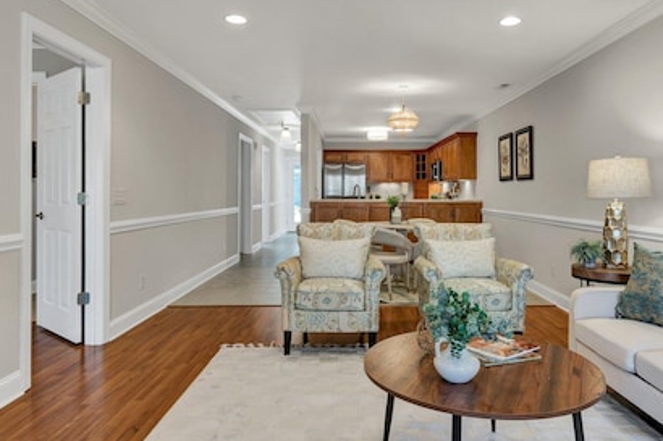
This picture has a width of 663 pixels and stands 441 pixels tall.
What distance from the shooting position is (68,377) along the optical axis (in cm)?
328

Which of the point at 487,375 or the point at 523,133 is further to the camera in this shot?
the point at 523,133

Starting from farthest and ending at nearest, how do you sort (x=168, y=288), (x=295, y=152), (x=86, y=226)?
(x=295, y=152), (x=168, y=288), (x=86, y=226)

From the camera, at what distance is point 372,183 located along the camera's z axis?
11.2 metres

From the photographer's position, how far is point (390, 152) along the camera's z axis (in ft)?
36.2

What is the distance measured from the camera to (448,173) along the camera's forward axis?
29.0ft

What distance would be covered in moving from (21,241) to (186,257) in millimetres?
2898

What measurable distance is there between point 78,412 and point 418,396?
6.49 ft

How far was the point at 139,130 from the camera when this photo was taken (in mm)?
4423

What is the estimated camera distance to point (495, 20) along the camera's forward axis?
353 centimetres

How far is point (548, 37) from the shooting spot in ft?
12.9

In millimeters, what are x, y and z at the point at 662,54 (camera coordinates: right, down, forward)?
(2321, -1168, 3241)

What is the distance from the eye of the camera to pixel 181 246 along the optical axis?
5607mm

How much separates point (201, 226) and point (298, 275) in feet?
9.57

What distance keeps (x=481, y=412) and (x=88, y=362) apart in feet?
9.52

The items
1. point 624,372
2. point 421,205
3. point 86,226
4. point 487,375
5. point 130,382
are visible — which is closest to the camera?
point 487,375

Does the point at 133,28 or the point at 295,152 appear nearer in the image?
the point at 133,28

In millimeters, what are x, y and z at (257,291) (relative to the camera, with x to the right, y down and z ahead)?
(-855, 830, 5890)

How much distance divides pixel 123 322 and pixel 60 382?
1063mm

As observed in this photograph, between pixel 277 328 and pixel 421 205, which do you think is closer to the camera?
pixel 277 328

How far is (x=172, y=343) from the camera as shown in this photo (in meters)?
3.97

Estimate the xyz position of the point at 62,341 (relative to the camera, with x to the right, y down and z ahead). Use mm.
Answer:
(-2095, 938, 3994)

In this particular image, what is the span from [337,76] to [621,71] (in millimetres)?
2802
